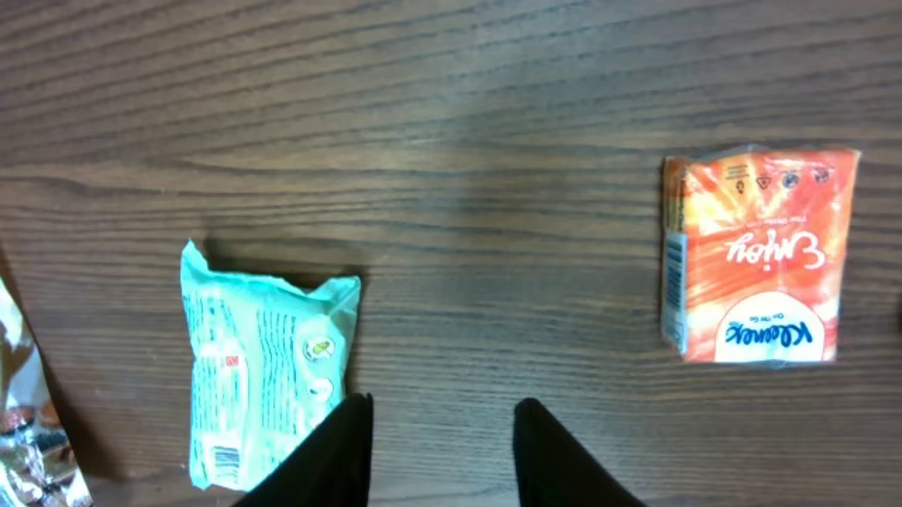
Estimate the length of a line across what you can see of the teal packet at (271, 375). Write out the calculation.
True span ≈ 6.6 cm
Edges: (193, 364), (341, 385)
Span in the image = √((341 - 193)² + (385 - 364)²) = 149 px
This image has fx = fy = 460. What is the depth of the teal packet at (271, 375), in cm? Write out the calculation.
Depth = focal length × true span / span in the image = 460 × 6.6 / 149 = 20.4 cm
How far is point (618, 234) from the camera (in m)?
0.183
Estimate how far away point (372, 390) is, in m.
0.216
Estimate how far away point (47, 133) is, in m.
0.207
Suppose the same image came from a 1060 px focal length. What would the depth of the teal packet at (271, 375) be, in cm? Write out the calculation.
Depth = focal length × true span / span in the image = 1060 × 6.6 / 149 = 47.0 cm
